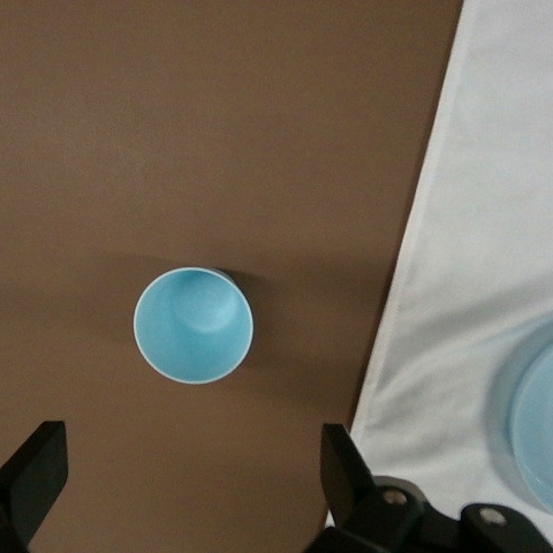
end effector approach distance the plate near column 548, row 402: 7.3 inches
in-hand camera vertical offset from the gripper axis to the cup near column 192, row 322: 0.5 inches up
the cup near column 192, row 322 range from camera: 14.3 inches
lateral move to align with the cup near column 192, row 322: 0.5 inches to the left
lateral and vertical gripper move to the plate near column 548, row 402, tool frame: 10.7 inches to the right, then 2.0 inches down
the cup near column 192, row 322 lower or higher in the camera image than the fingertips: higher
